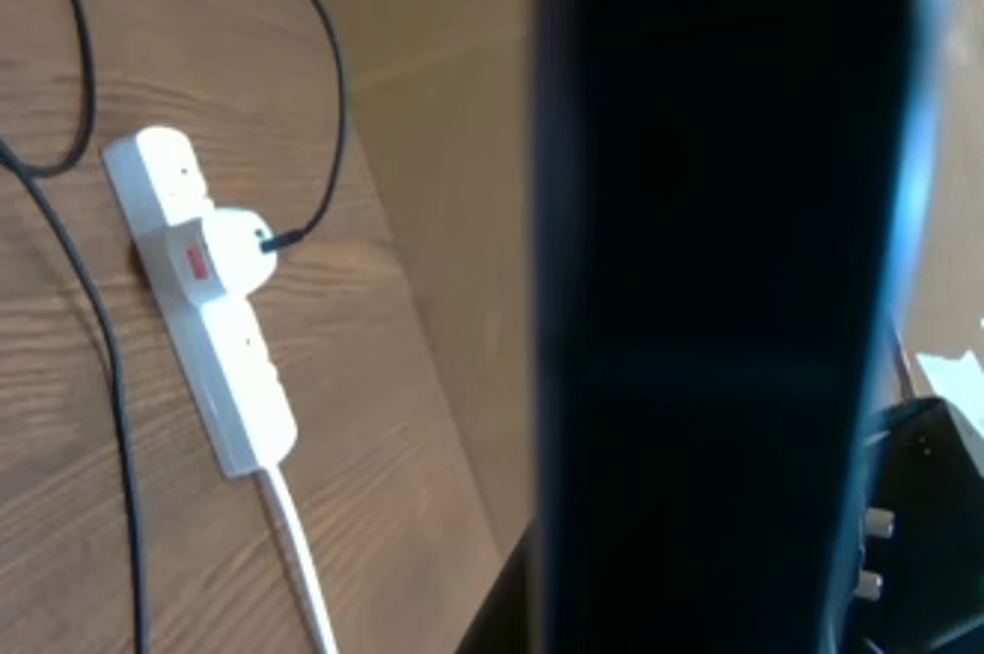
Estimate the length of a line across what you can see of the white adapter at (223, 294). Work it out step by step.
Physical size ≈ 20.2 cm
Edge pixels: (161, 130), (284, 452)
Apparent size = sqrt((284 - 161)^2 + (452 - 130)^2) = 345 px
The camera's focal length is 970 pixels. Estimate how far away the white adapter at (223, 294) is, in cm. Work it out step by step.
Distance from the camera = focal length * physical size / apparent size = 970 * 20.2 / 345 = 56.8 cm
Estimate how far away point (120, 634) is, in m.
0.429
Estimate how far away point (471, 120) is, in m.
0.977
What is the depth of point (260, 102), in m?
0.767
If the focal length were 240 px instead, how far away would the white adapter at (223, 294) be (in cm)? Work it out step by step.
Distance from the camera = focal length * physical size / apparent size = 240 * 20.2 / 345 = 14.1 cm
